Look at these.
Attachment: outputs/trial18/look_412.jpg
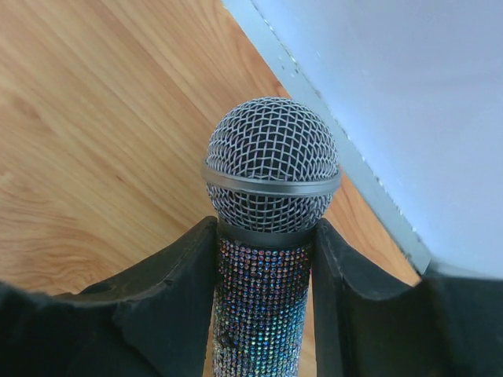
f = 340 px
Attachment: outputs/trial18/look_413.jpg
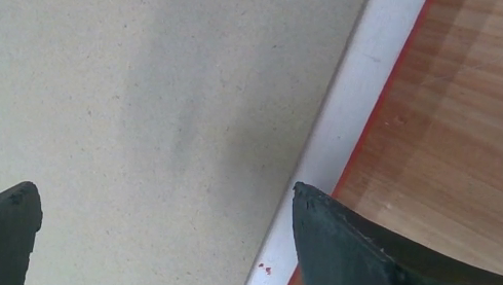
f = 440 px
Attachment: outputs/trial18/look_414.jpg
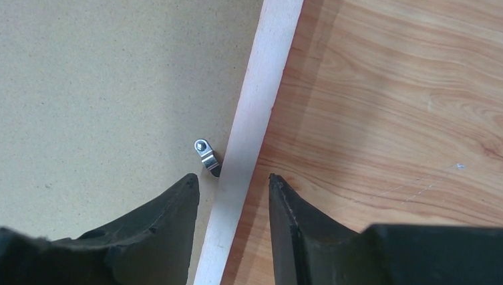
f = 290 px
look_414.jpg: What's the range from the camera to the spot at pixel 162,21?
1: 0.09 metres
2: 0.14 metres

2

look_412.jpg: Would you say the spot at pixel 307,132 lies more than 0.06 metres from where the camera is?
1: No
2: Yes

2

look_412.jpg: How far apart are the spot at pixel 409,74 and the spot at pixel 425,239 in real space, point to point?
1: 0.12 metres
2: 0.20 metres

2

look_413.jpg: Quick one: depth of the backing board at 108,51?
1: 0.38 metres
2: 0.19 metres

2

